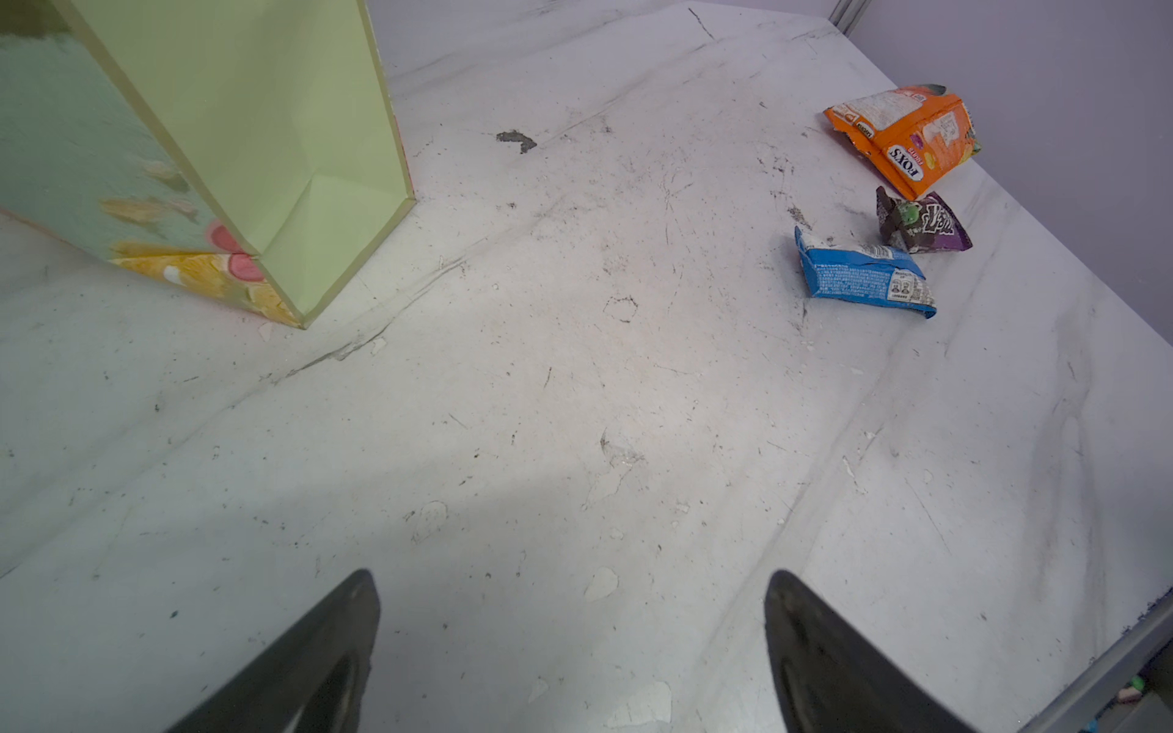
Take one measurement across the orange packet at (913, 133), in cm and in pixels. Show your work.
Actual size ≈ 10.9 cm
Opposite edges: (881, 92), (945, 173)
Size in pixels = √((945 - 881)² + (173 - 92)²) = 103 px
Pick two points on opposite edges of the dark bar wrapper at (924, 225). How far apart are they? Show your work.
Actual size ≈ 4.6 cm
Opposite edges: (924, 196), (924, 251)
Size in pixels = 251 - 196 = 55 px
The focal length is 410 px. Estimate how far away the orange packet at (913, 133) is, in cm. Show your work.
Depth = focal length · actual size / size in pixels = 410 · 10.9 / 103 = 43.4 cm
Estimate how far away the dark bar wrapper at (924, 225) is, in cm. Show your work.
Depth = focal length · actual size / size in pixels = 410 · 4.6 / 55 = 34.3 cm
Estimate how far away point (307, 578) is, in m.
0.171
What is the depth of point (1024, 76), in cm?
51.7
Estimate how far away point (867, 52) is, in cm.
67.5
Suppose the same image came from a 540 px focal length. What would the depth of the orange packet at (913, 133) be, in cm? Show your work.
Depth = focal length · actual size / size in pixels = 540 · 10.9 / 103 = 57.1 cm
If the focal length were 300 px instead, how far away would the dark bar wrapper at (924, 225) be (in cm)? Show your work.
Depth = focal length · actual size / size in pixels = 300 · 4.6 / 55 = 25.1 cm
